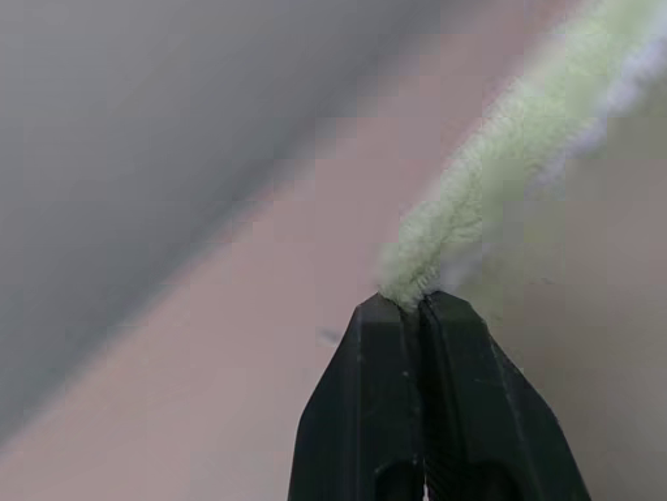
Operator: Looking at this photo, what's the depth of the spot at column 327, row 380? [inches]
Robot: That's 2.9 in.
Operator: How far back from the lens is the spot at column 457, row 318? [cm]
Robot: Somewhere near 7.8 cm.
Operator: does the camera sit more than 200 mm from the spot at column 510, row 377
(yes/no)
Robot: no
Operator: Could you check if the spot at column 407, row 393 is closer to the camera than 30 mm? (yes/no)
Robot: no
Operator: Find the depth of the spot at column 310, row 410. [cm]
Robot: 6.9 cm or so.
